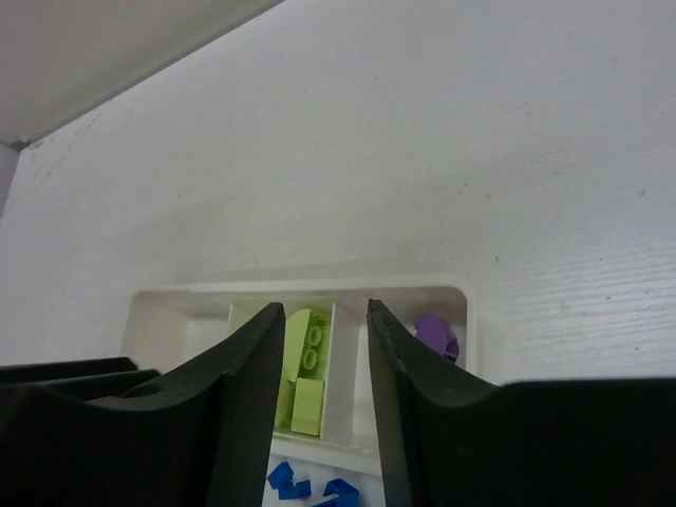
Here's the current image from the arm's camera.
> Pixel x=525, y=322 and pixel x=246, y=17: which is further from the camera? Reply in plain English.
Pixel x=246, y=17, it's more distant.
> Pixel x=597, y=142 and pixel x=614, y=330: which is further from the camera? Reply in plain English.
Pixel x=597, y=142, it's more distant.
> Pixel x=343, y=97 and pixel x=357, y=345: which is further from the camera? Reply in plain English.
Pixel x=343, y=97, it's more distant.
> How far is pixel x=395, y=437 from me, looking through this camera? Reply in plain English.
It's 78 millimetres away.
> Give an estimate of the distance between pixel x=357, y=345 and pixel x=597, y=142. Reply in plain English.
My estimate is 201 millimetres.
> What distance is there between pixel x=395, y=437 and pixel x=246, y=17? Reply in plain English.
Looks like 541 millimetres.
